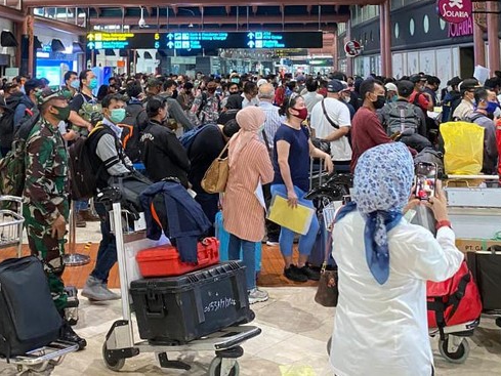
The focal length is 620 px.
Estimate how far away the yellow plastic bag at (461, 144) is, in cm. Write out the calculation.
Endpoints: (461, 121), (461, 175)
Physical size ~ 35.2 cm
Size in the image = 175 - 121 = 54 px
Distance from the camera = focal length * physical size / size in the image = 620 * 35.2 / 54 = 404.1 cm
